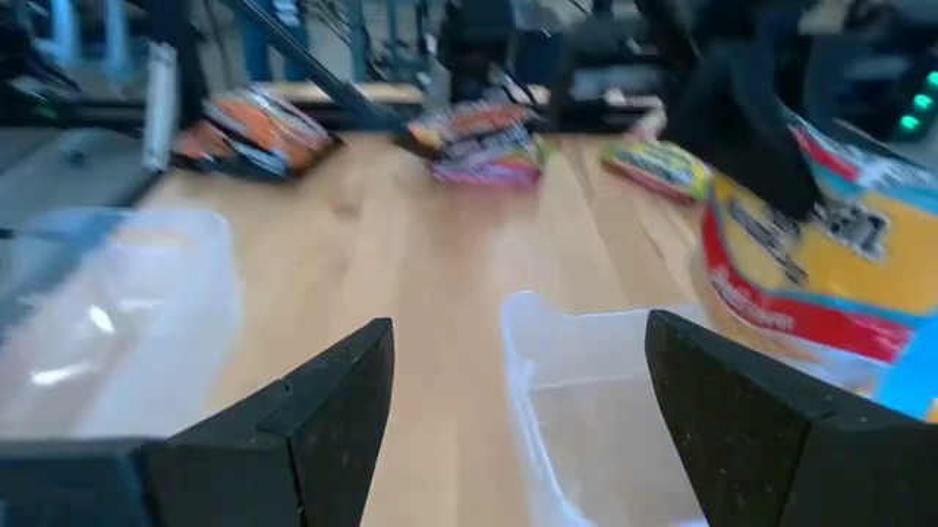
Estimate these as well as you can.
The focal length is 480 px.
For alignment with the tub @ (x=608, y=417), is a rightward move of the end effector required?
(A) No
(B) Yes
B
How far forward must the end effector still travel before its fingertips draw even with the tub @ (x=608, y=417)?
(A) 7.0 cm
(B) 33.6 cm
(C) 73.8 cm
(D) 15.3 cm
D
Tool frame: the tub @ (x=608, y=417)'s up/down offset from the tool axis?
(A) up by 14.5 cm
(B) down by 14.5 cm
B
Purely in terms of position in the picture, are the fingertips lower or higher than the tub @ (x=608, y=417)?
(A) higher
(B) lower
A
